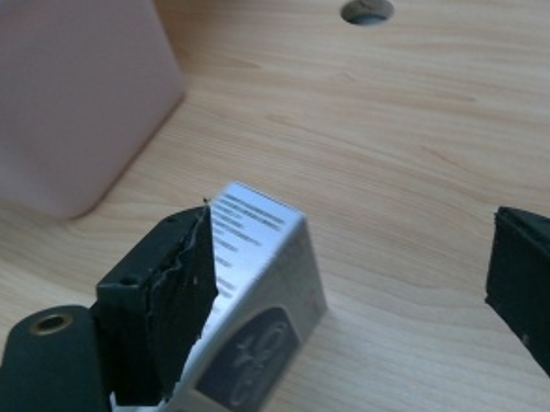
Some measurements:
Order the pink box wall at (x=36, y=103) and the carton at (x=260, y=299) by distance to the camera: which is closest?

The carton.

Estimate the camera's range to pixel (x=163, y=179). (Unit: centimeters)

28.8cm.

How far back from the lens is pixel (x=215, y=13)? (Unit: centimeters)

40.7cm.

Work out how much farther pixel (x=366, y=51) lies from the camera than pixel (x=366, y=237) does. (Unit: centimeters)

10.1cm.

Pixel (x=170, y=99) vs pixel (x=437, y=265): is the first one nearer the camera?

No.

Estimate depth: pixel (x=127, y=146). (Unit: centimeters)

29.3cm.

